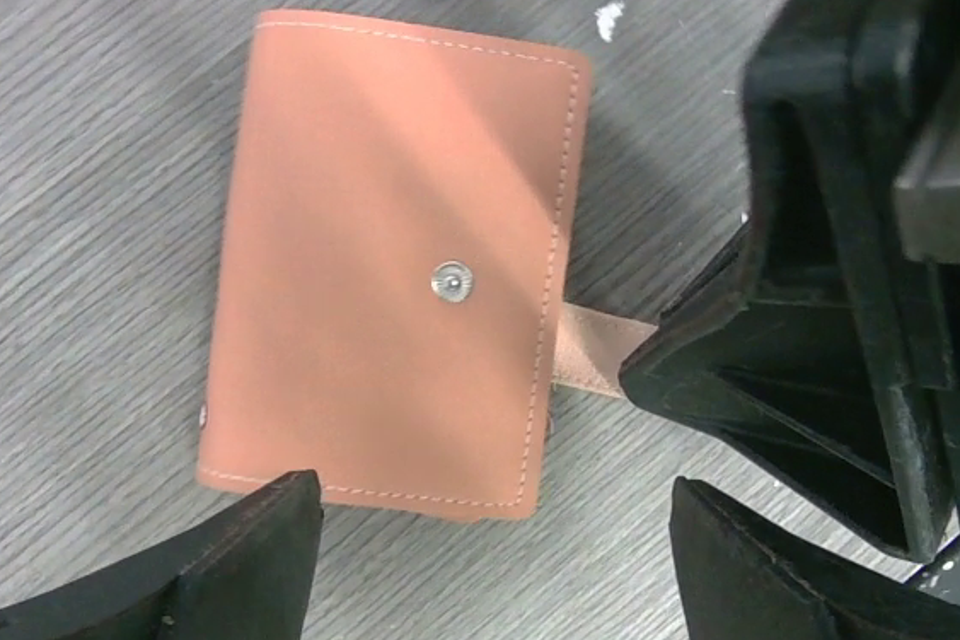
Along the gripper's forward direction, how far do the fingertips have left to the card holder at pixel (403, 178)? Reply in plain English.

To be level with the card holder at pixel (403, 178), the gripper must still advance 2.2 inches.

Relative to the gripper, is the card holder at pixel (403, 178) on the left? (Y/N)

Y

